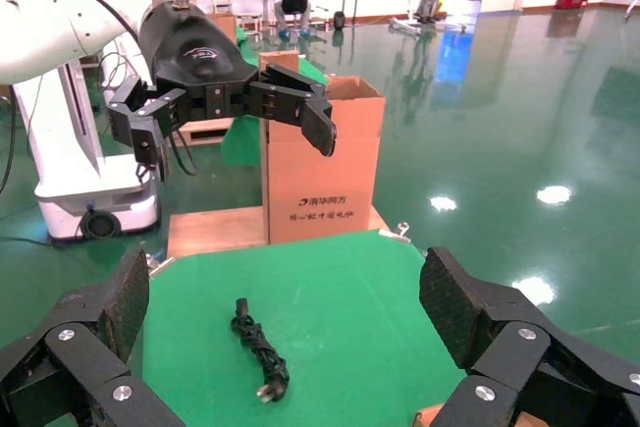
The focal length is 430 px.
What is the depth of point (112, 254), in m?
2.242
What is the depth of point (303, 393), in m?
0.661
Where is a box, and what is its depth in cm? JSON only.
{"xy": [316, 186], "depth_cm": 161.8}
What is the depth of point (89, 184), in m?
2.232
